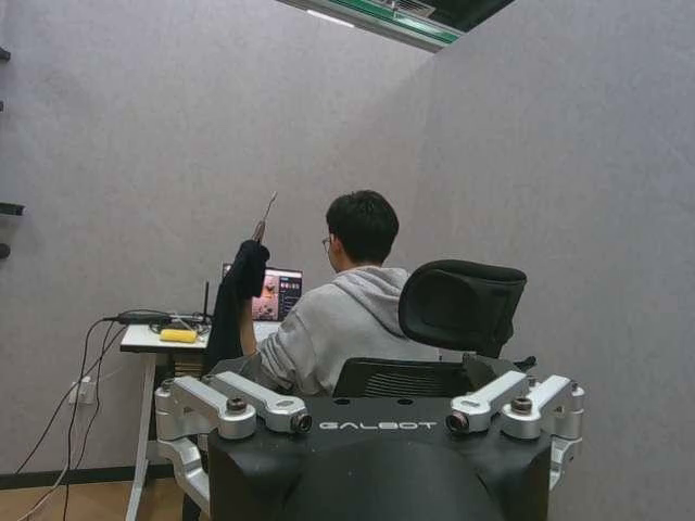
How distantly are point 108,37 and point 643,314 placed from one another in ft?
6.50

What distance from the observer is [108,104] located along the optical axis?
1.44 meters

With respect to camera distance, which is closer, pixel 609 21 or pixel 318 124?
pixel 609 21

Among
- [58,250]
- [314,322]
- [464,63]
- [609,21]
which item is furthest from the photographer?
[464,63]

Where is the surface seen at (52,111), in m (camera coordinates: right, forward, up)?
(-1.083, 1.373, 0.496)

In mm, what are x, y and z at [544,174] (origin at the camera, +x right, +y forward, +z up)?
(669, 1270, 243)

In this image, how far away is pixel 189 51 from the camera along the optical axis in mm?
1542

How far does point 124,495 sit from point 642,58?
2.28 meters

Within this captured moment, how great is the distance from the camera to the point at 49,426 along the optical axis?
1431 millimetres

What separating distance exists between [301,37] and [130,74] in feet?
2.45

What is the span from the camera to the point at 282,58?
5.579 ft

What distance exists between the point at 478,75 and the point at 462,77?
0.12 meters

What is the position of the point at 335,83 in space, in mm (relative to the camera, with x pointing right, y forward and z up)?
(-57, 1812, 786)

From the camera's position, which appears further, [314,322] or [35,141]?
[35,141]

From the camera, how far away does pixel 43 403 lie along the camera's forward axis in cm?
142.5

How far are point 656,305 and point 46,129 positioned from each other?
6.570 feet

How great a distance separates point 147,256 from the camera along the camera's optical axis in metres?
1.53

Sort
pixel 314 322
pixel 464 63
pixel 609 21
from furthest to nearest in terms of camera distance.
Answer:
pixel 464 63 > pixel 609 21 > pixel 314 322

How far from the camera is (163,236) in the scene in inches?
60.96

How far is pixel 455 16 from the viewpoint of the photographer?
3.50 m

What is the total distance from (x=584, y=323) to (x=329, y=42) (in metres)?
1.58

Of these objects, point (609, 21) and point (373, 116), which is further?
point (373, 116)

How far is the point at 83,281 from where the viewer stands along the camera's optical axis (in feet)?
4.74
